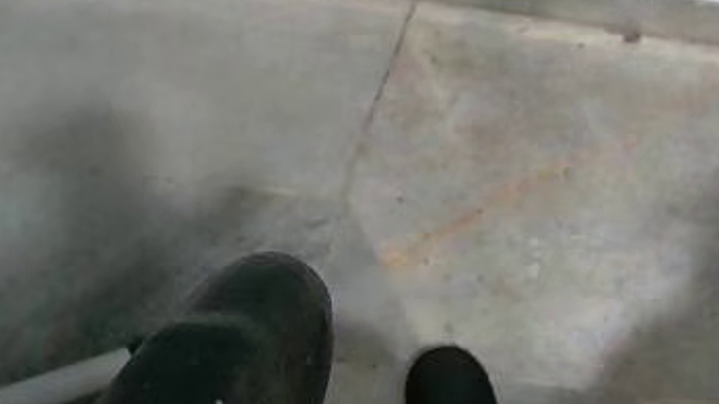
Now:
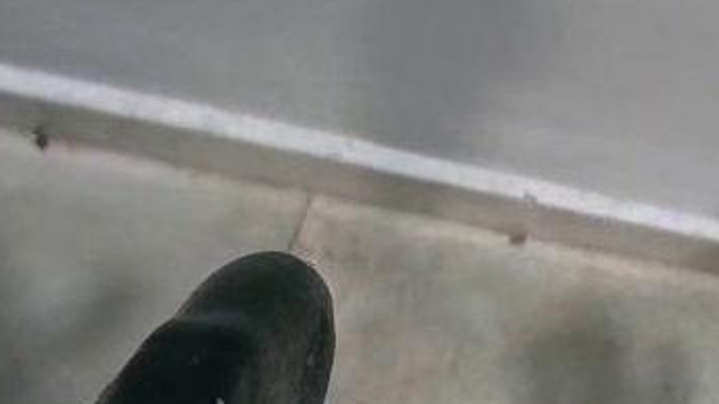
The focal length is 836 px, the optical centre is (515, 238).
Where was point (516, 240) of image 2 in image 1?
[630, 38]
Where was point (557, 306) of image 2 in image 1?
[675, 107]
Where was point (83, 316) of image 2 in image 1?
[205, 134]
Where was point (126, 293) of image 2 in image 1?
[243, 111]
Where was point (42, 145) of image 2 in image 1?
out of view
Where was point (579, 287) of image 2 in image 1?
[699, 86]
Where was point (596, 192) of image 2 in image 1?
out of view
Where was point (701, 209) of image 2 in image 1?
out of view
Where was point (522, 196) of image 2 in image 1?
out of view
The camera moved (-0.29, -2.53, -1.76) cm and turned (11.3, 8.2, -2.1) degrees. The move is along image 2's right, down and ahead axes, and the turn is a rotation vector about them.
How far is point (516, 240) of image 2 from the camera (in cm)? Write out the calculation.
Match in image 1: (630, 38)
Lens distortion: small
Corrected for the turn = (630, 38) rotated by (-11.3, -8.2, 2.1) degrees = (512, 210)
Parallax in y = 210 - 240 = -30 px
Pixels from centre = 210 - 238 = -28 px
Depth = (focal length × move down - pixels from centre × move ahead) / parallax = (836 × (-2.53) - (-28) × (-1.76)) / (-30) = (-2115.08 - 49.28) / (-30) = -2164.36 / (-30) = 72.1 cm
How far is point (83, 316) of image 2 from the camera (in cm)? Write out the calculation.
Match in image 1: (205, 134)
Lens distortion: small
Corrected for the turn = (205, 134) rotated by (-11.3, -8.2, 2.1) degrees = (64, 284)
Parallax in y = 284 - 316 = -32 px
Pixels from centre = 284 - 238 = 46 px
Depth = (focal length × move down - pixels from centre × move ahead) / parallax = (836 × (-2.53) - 46 × (-1.76)) / (-32) = (-2115.08 - (-80.96)) / (-32) = -2034.12 / (-32) = 63.6 cm
